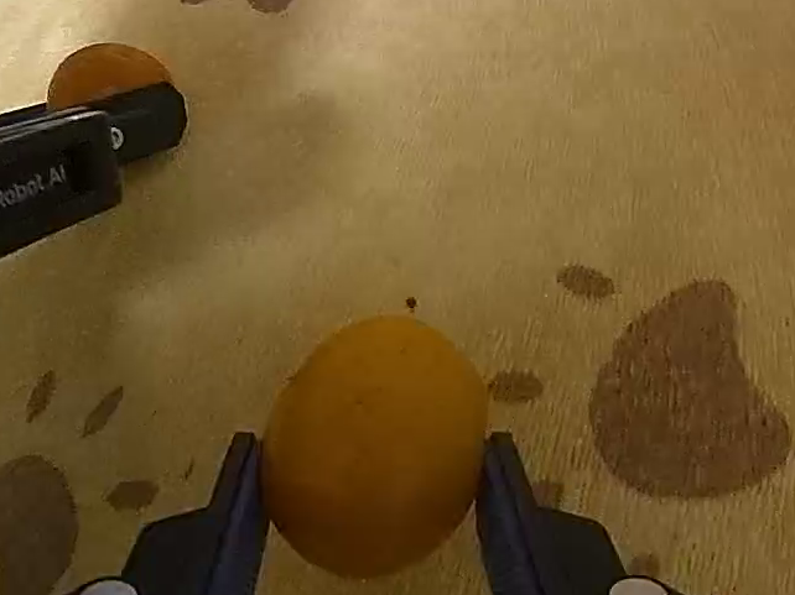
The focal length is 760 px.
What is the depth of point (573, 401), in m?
0.142
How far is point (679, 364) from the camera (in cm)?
13.6
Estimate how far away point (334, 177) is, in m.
0.189
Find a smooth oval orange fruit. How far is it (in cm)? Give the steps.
Position in the image: (377, 429)
Edges: (293, 547), (459, 350)
Apparent size = √((459 - 293)² + (547 - 350)²) = 258 px
Physical size ≈ 4.0 cm
Distance from the camera = focal length × physical size / apparent size = 760 × 4.0 / 258 = 11.8 cm
